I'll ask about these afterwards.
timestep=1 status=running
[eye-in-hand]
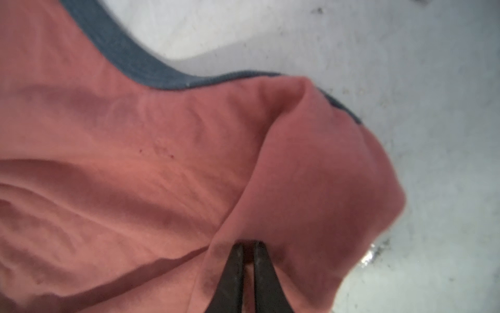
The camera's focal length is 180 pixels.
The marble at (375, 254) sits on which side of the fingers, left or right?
Right.
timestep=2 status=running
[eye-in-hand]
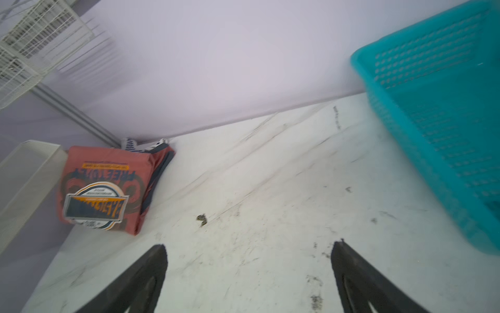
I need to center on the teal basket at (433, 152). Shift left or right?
Right.
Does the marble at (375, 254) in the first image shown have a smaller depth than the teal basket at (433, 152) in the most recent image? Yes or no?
Yes.
